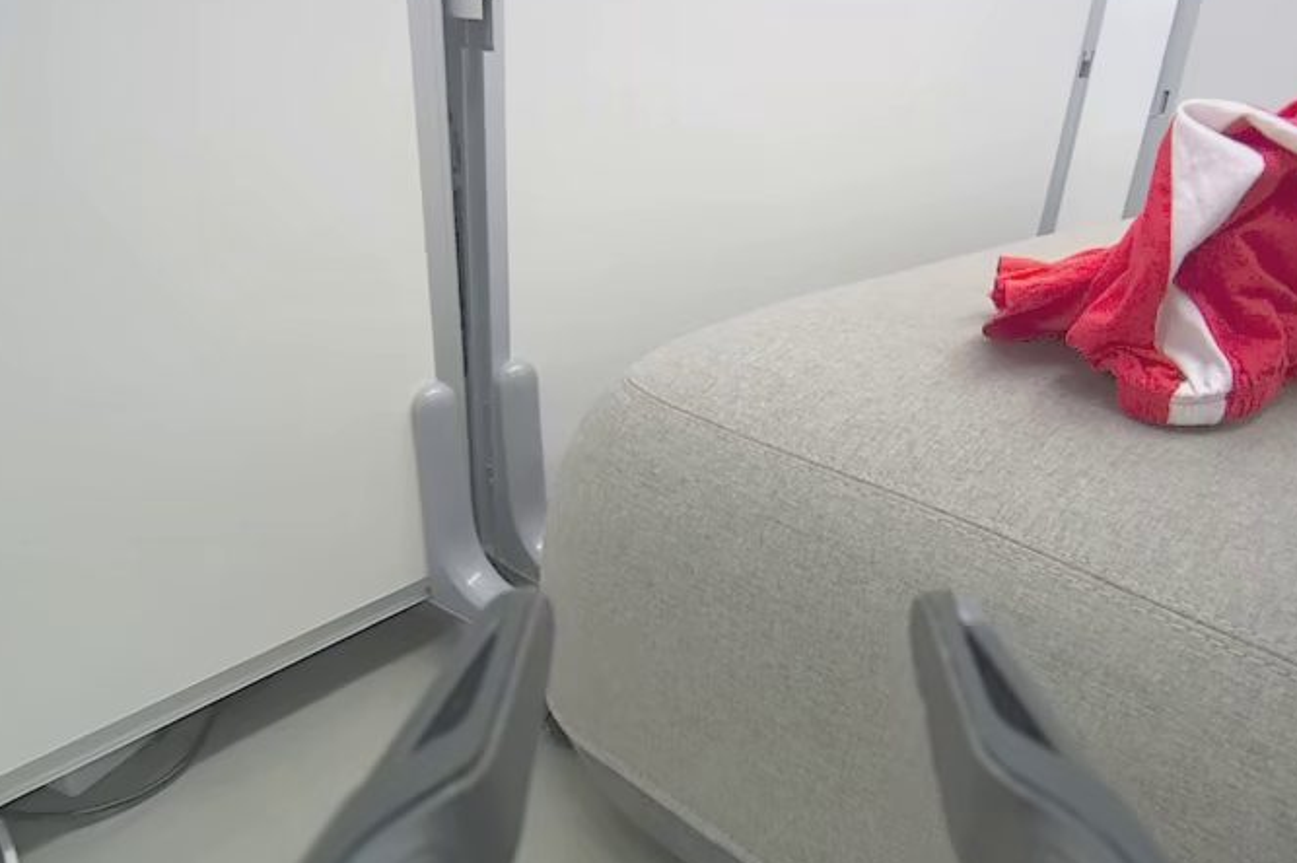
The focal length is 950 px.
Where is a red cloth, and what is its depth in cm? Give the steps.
Location: (1253, 284)
Edge pixels: (1234, 105), (1234, 416)
Span in pixels = 416 - 105 = 311 px
Real span ≈ 12.4 cm
Depth = focal length · real span / span in pixels = 950 · 12.4 / 311 = 37.9 cm
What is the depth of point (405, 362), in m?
0.68
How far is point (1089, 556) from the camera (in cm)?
35.7
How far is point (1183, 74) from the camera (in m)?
1.31
